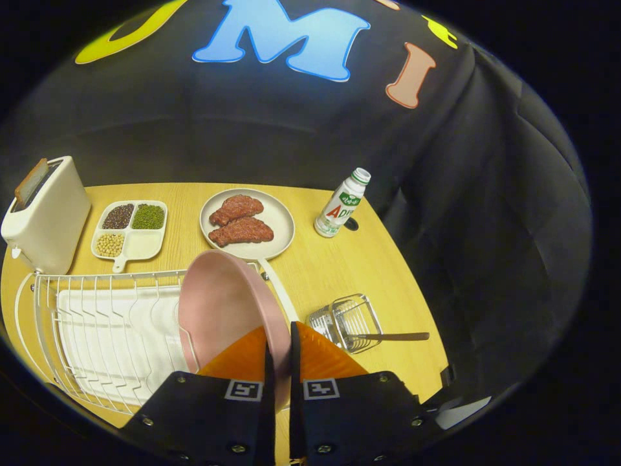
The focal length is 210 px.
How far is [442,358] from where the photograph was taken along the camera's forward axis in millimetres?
366

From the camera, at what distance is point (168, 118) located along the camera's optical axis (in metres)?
0.332

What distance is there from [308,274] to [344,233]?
191 millimetres

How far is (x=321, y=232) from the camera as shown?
1.661 feet

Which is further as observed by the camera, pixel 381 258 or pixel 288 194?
pixel 288 194

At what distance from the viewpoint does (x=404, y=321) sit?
16.44 inches

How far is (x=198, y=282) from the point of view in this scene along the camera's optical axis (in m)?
0.196

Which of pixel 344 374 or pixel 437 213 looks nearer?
pixel 344 374

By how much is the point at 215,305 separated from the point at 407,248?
878 mm

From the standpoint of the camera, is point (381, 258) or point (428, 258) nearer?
point (381, 258)

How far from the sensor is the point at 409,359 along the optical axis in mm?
344

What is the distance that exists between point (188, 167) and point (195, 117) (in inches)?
6.36

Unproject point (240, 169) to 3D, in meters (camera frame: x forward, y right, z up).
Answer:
(0.531, -0.184, 0.199)

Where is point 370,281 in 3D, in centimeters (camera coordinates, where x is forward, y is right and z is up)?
(47.0, 14.2, -12.8)

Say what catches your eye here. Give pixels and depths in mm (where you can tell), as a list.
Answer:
- pink plate [226, 304]: 190 mm
- dish rack [103, 330]
- basket [346, 320]: 374 mm

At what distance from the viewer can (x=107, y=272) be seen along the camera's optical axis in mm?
239

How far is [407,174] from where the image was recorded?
79.0 centimetres

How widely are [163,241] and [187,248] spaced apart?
0.183 ft
